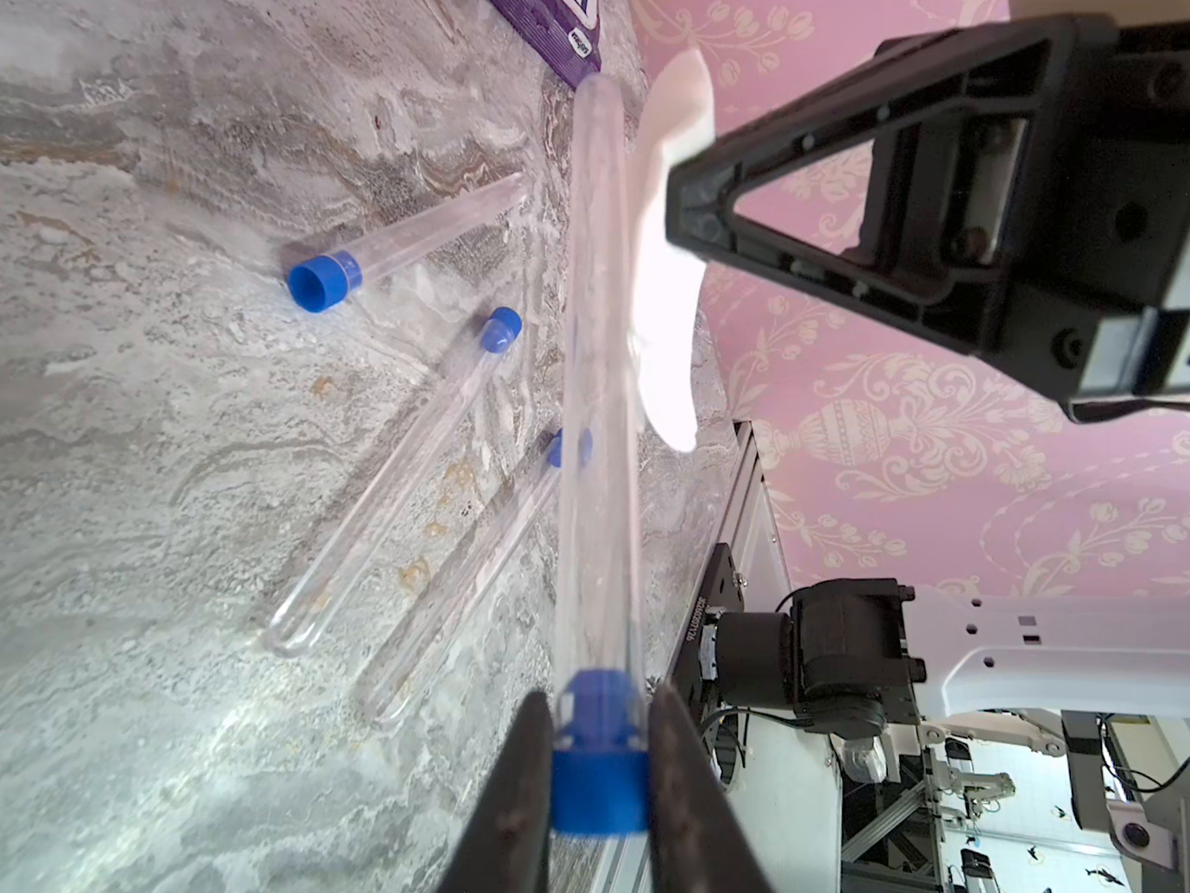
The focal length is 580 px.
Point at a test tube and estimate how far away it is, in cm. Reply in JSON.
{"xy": [311, 604], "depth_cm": 17.9}
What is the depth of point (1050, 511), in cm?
63.6
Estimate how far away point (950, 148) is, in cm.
12.9
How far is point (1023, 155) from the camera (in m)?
0.120
